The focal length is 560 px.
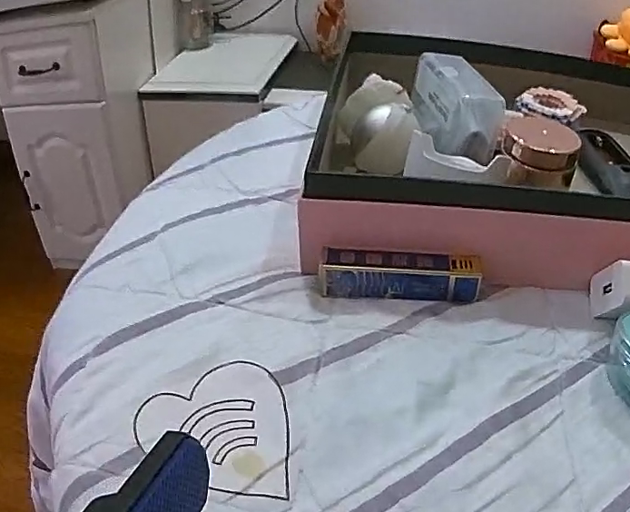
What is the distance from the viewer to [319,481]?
0.642ft

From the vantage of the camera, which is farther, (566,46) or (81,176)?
(566,46)

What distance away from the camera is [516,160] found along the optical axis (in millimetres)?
299

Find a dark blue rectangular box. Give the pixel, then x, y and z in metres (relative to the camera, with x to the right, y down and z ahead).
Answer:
(400, 274), at (0.041, 0.009, 0.268)

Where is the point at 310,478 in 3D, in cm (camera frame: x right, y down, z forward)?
(-0.4, 8.2, 19.7)

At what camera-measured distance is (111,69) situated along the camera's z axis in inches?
42.79

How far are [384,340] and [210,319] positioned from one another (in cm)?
8.3

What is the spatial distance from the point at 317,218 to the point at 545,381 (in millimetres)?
132

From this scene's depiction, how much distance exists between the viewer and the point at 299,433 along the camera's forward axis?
0.699 feet

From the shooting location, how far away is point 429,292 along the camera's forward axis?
271mm

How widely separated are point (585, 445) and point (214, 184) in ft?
0.866

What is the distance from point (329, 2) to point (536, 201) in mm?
1212

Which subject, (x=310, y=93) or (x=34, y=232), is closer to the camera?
(x=310, y=93)

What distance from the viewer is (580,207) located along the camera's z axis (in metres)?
0.249

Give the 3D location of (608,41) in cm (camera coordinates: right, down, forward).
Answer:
(68.6, -53.5, 114.8)

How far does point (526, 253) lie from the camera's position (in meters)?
0.268

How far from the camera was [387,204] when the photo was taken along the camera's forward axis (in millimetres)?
262

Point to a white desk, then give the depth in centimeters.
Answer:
(22, 41), 100.5 centimeters

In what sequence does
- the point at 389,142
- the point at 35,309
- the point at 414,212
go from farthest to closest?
the point at 35,309 → the point at 389,142 → the point at 414,212

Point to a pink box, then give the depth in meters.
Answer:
(539,227), 0.257 meters
